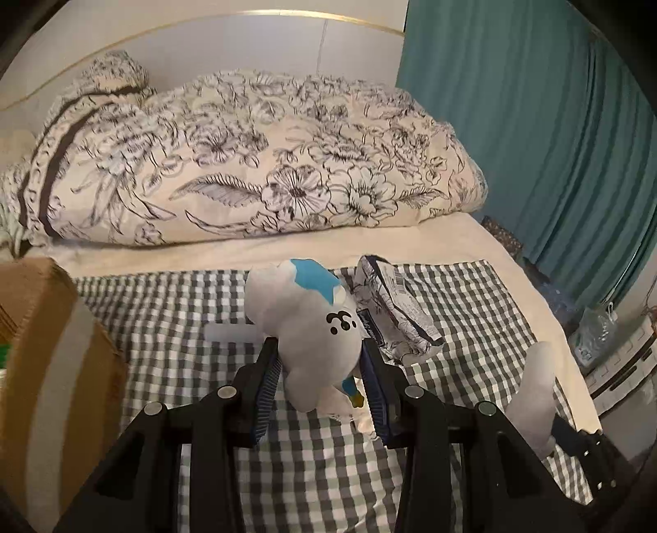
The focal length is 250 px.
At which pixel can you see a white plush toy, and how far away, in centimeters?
(304, 328), 10.2 centimeters

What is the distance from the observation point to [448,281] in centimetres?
35.0

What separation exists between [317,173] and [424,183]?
22.4cm

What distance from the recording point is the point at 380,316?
26.8 cm

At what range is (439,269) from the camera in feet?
1.182

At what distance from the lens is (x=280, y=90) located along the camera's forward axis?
17.88 inches

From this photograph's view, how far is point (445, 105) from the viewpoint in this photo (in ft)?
2.952

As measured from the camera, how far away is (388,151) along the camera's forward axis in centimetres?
41.8

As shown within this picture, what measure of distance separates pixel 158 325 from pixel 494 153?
1.680m

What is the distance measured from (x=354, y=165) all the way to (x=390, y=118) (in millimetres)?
197

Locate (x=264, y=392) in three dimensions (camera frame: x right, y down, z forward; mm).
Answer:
(-19, 39, 82)

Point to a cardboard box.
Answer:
[45, 369]

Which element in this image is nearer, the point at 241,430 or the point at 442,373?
the point at 241,430

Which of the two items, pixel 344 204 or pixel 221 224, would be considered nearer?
pixel 221 224

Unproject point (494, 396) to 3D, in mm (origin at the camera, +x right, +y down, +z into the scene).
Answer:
(205, 135, 222)

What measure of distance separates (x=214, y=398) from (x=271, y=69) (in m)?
1.113

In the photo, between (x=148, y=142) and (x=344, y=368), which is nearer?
(x=344, y=368)

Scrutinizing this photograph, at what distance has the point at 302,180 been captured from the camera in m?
0.364

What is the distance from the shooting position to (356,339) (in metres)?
0.109
